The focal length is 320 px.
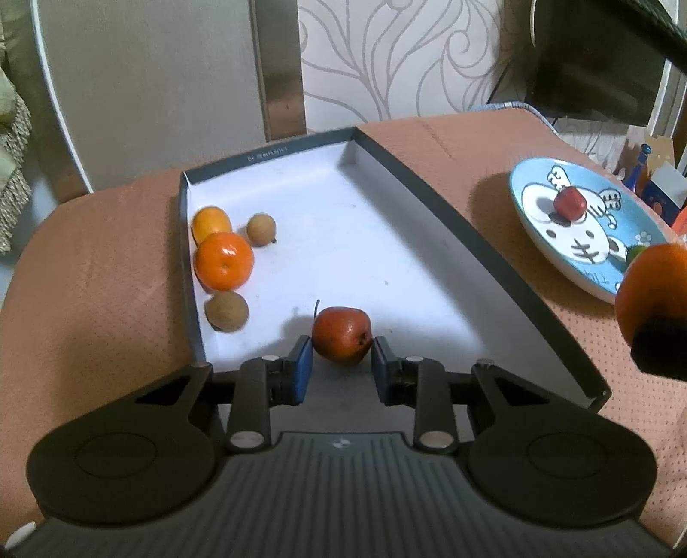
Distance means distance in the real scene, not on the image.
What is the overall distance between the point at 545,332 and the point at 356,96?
1.539 feet

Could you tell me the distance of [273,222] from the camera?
9.19 inches

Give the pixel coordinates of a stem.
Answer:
(316, 308)

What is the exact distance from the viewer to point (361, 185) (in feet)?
0.955

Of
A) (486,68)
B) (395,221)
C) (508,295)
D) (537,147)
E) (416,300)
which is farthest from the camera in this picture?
(486,68)

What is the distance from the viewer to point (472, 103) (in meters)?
0.558

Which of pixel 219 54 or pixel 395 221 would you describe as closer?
pixel 395 221

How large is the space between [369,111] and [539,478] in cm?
56.0

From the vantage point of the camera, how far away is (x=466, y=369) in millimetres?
168

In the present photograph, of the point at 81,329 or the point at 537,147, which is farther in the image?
the point at 537,147

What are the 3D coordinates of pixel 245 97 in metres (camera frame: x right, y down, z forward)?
(-0.128, -0.227, 0.368)

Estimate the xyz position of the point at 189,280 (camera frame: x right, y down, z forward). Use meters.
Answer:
(-0.092, 0.007, 0.178)

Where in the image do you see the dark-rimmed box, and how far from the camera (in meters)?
[386,240], 0.241 meters

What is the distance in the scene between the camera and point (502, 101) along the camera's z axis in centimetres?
54.0

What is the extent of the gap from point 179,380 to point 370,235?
185 millimetres

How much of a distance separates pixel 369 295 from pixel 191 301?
11.0 centimetres

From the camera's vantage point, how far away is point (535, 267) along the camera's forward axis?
0.728 ft

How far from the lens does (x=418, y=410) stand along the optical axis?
0.073 metres

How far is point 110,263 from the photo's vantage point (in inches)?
9.19
